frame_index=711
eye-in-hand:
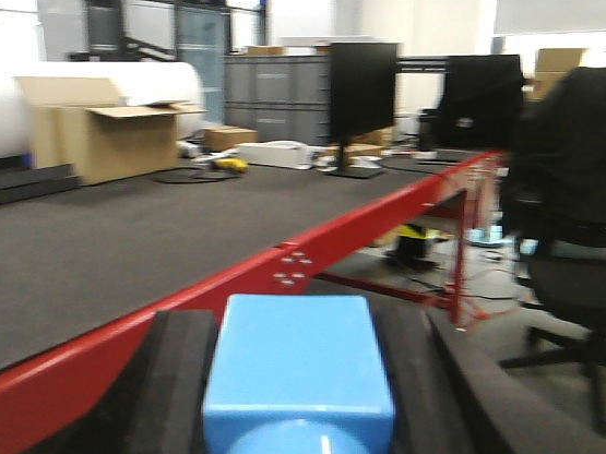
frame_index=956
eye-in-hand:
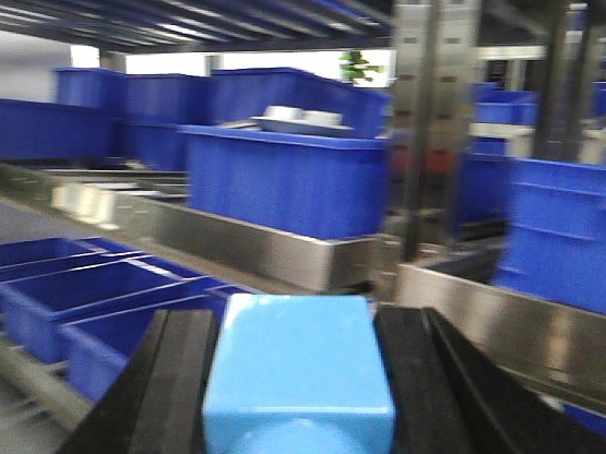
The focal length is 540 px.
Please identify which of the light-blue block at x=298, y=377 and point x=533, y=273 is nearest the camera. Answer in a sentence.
Checking the light-blue block at x=298, y=377 against point x=533, y=273, the one with less depth is the light-blue block at x=298, y=377.
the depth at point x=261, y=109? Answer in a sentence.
Seen from the camera, point x=261, y=109 lies at a depth of 1529 millimeters.
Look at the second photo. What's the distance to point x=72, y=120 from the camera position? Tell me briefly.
The camera sees point x=72, y=120 at a depth of 1737 millimeters.
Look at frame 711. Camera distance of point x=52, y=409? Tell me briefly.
Point x=52, y=409 has a depth from the camera of 719 millimeters.
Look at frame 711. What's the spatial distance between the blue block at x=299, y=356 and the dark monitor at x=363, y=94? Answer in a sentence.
The dark monitor at x=363, y=94 lies at a distance from the blue block at x=299, y=356 of about 1725 millimeters.
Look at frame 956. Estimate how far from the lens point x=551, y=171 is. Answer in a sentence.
The estimated depth of point x=551, y=171 from the camera is 588 millimeters.
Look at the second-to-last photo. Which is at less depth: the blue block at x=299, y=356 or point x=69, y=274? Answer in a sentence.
Of the blue block at x=299, y=356 and point x=69, y=274, nearest the camera position is the blue block at x=299, y=356.
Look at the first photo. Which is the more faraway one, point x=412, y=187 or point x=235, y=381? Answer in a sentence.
When point x=412, y=187 and point x=235, y=381 are compared by camera distance, the farther is point x=412, y=187.
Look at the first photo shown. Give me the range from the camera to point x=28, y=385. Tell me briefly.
The camera is separated from point x=28, y=385 by 687 millimeters.
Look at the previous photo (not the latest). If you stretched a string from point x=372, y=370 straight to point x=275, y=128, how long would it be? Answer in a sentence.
The actual distance between point x=372, y=370 and point x=275, y=128 is close to 2350 millimeters.
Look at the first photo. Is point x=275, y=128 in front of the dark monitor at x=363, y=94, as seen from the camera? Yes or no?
No
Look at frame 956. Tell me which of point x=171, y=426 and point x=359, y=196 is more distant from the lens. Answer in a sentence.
Comparing how far point x=171, y=426 and point x=359, y=196 are from the camera, the farther is point x=359, y=196.
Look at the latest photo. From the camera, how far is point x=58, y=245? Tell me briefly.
Point x=58, y=245 has a depth from the camera of 2182 millimeters.
